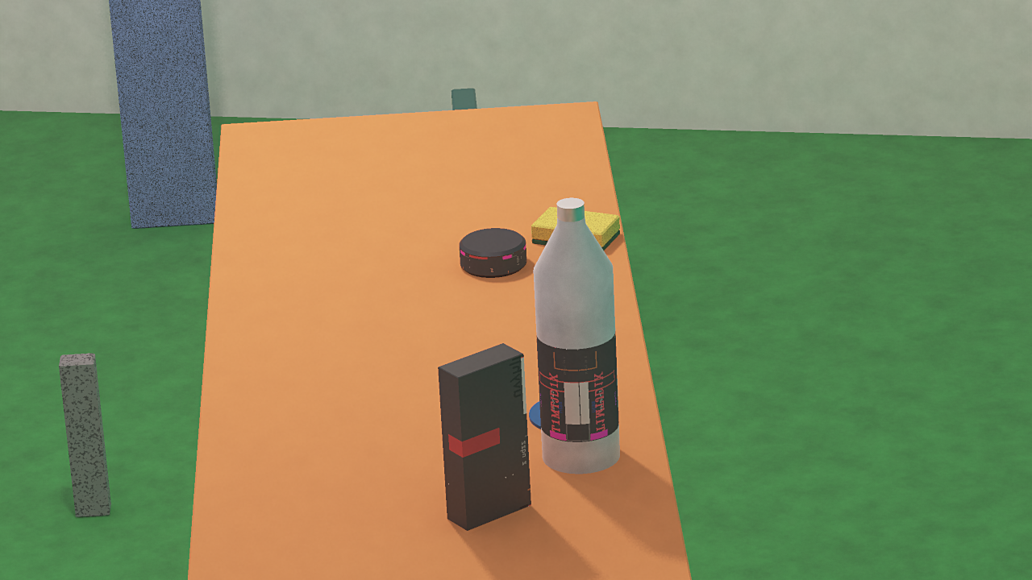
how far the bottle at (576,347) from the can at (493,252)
0.56 m
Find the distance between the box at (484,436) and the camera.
3.73 m
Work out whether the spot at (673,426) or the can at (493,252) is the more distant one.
the spot at (673,426)
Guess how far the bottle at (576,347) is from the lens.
3.80 m
